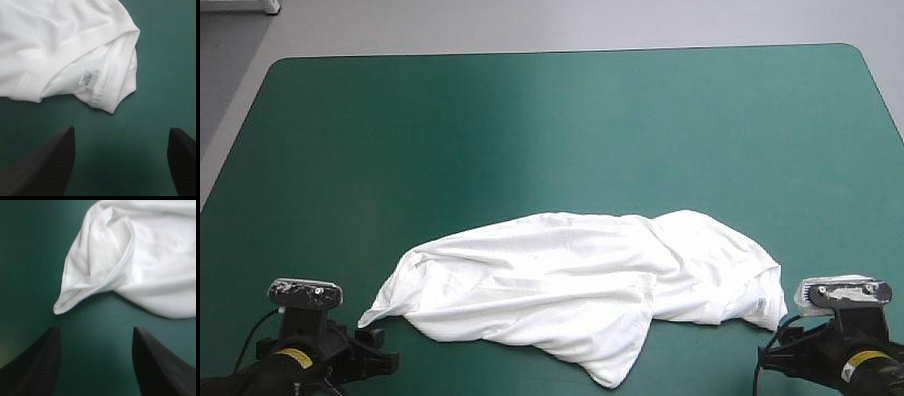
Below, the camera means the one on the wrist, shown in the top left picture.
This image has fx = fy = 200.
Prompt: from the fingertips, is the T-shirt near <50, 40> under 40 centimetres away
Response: yes

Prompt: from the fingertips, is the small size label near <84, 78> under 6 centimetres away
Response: no

